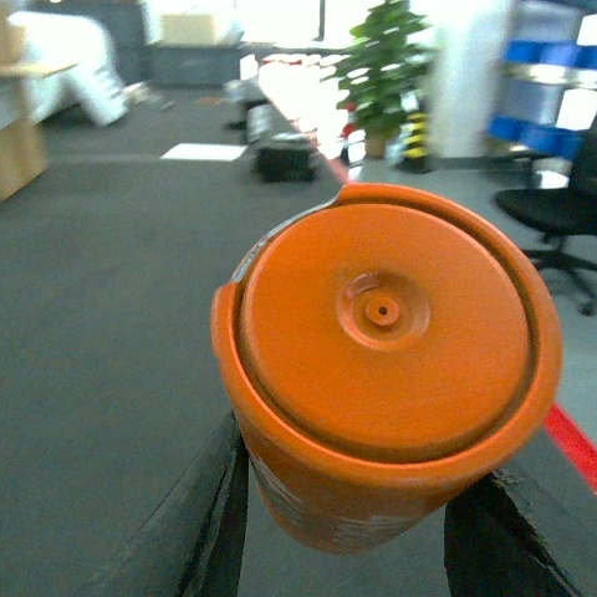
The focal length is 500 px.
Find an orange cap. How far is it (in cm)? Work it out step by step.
Position in the image: (388, 342)
Edge pixels: (300, 216), (469, 483)
Apparent size = sqrt((469 - 300)^2 + (483 - 216)^2) = 316 px
Real size ≈ 4.2 cm
Depth = focal length * real size / apparent size = 500 * 4.2 / 316 = 6.6 cm
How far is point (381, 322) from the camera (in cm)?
6.7
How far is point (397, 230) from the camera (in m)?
0.07
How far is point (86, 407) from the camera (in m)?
0.51
